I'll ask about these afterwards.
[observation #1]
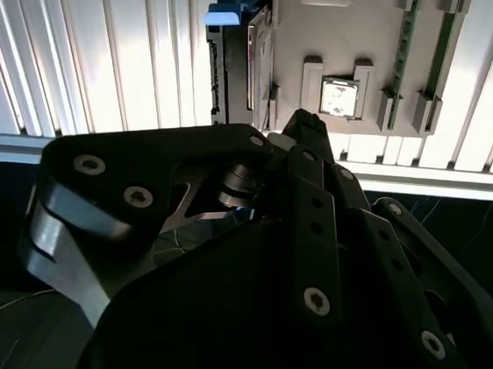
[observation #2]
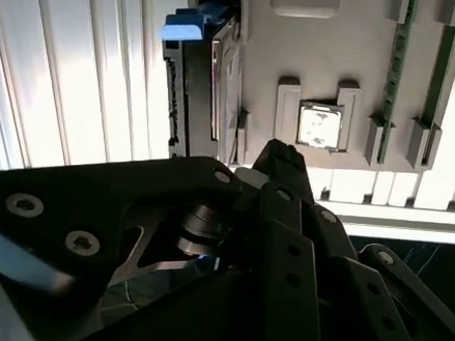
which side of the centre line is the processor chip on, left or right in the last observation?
Right
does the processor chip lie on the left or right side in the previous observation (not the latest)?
Right
